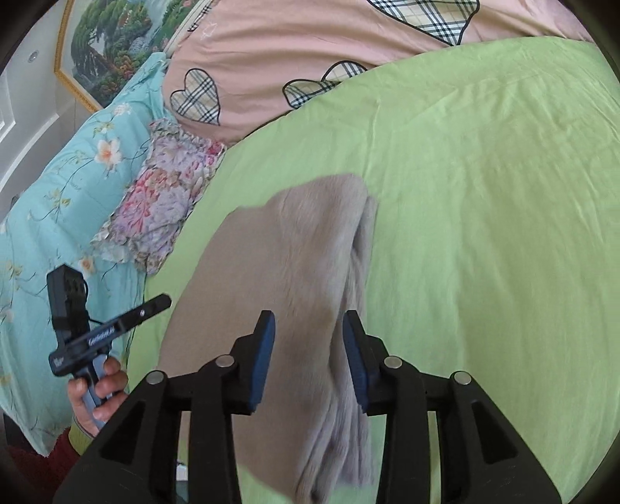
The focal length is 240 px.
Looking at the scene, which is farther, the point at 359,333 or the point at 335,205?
the point at 335,205

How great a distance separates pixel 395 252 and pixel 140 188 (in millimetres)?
649

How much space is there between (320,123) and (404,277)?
0.335 m

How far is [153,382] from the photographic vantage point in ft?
0.201

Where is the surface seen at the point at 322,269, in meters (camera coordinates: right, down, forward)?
(0.011, 0.010, 0.168)

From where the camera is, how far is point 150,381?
6.1 cm

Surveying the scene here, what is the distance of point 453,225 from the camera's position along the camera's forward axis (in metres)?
0.182

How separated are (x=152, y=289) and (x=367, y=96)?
636 millimetres

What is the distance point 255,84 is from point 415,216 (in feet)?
1.554

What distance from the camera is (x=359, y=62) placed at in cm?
34.6

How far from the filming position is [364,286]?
0.184 metres

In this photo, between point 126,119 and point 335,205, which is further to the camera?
point 126,119

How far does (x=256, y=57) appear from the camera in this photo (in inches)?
14.46

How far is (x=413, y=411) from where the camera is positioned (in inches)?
2.12

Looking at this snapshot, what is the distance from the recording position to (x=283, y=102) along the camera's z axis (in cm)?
47.7

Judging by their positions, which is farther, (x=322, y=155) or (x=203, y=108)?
(x=203, y=108)

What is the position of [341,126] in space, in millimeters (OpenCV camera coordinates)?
(56, -207, 342)
